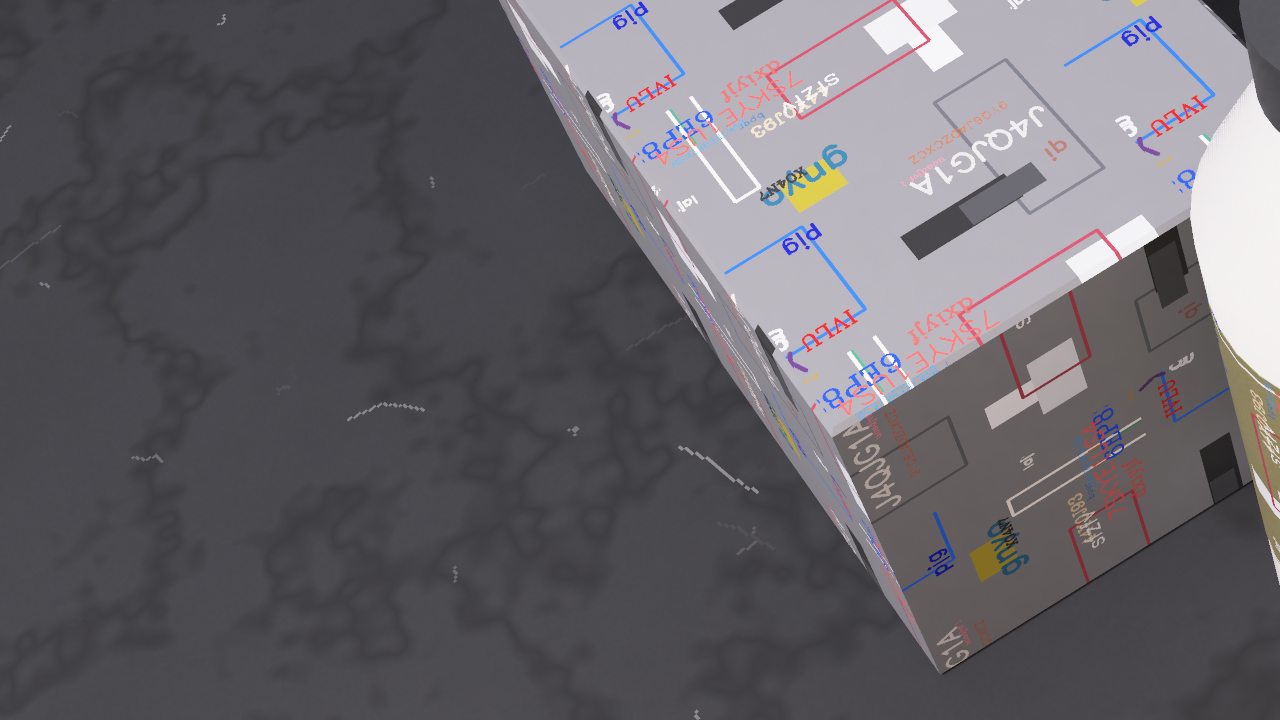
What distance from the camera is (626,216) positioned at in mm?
471

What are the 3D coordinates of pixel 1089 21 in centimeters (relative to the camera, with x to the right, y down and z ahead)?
(6.4, -4.8, 39.2)

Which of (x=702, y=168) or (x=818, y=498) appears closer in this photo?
(x=702, y=168)

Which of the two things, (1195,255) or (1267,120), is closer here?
(1267,120)

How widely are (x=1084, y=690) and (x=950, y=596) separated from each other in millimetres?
25

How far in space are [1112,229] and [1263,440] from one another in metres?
0.035

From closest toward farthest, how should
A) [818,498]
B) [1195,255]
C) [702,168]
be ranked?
[1195,255], [702,168], [818,498]

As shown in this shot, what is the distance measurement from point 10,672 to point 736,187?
0.163 metres

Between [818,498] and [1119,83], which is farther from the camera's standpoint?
[818,498]

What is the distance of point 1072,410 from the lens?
0.385 m

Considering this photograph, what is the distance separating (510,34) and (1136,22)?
6.52 inches

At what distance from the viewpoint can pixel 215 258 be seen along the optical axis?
514 millimetres

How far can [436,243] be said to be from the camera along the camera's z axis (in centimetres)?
49.9

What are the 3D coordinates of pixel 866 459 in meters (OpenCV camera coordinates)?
(0.030, 0.013, 0.371)

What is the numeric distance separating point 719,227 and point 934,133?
3.3 centimetres

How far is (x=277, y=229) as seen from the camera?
20.21 inches

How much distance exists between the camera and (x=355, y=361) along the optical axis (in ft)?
1.602

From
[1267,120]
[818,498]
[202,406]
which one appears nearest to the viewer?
[1267,120]

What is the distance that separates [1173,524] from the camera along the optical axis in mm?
415

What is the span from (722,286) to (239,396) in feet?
0.445

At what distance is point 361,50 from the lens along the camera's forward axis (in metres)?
0.535

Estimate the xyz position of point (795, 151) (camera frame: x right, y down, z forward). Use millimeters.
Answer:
(22, -30, 395)

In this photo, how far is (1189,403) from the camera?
39.6 cm
